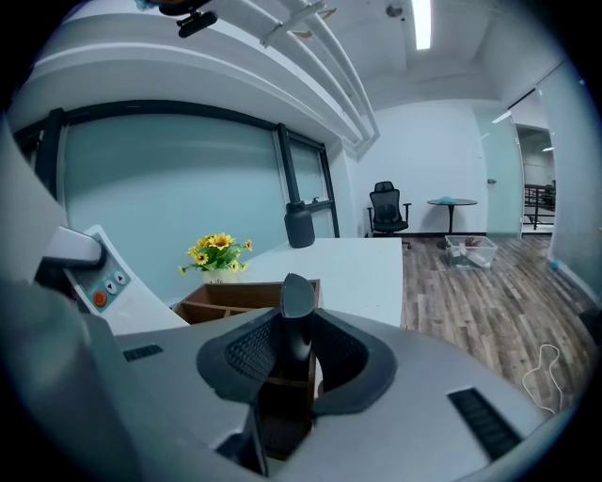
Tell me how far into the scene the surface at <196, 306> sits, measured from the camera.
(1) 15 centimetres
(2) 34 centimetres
(1)
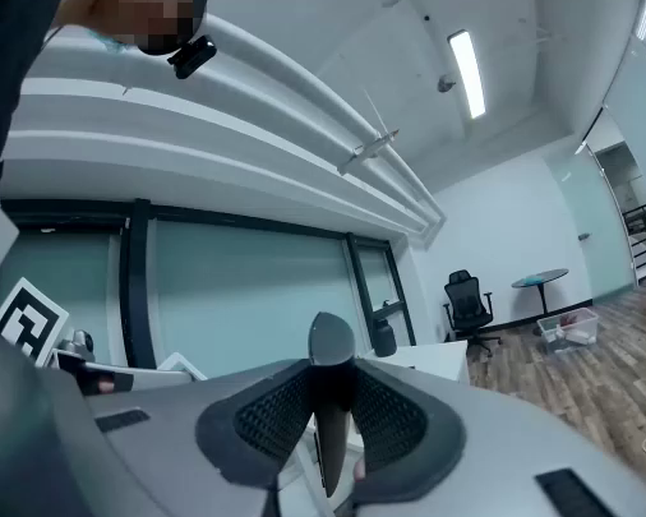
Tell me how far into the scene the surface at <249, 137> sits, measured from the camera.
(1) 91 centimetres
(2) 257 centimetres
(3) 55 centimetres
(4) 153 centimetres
(1)
